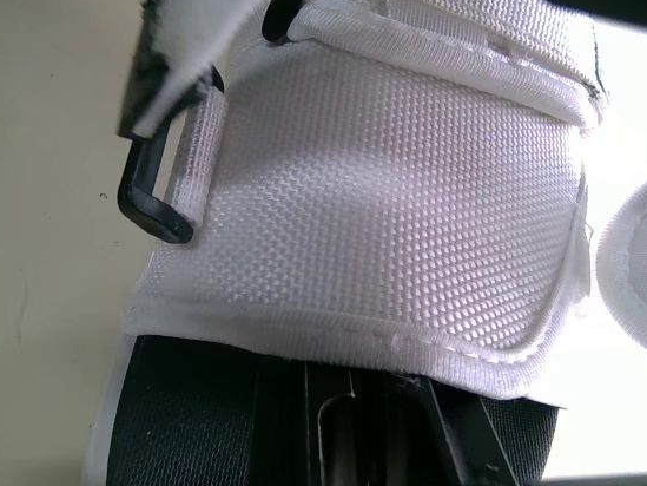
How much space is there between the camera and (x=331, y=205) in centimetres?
6.7

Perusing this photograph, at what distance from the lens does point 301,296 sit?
63mm

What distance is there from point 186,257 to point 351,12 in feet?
0.149

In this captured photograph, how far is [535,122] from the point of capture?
8.5 cm

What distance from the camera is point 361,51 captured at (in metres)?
0.074

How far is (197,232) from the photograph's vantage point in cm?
7.2

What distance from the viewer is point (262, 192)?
0.230 ft

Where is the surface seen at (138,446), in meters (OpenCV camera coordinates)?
(-0.034, 0.037, 0.083)

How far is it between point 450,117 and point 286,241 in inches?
1.35

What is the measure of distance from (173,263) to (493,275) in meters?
0.050

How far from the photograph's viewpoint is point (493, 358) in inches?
2.68

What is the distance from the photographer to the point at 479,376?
6.7 centimetres

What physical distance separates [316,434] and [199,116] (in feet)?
0.176

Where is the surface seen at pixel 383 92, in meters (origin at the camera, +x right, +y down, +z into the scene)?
(0.009, -0.024, 0.073)

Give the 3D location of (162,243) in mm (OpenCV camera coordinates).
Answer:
(-27, 0, 75)

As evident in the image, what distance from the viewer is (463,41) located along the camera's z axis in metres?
0.074

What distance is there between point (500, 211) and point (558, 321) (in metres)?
0.021
